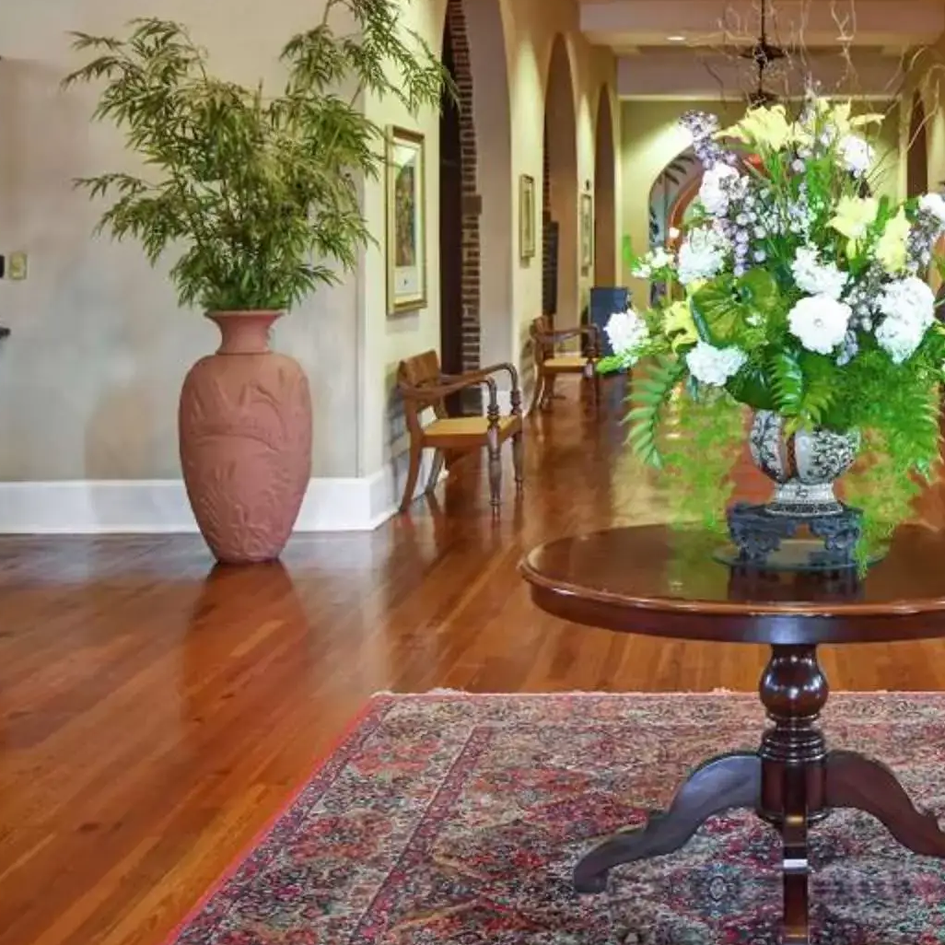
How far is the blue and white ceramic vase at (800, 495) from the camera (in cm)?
329.7
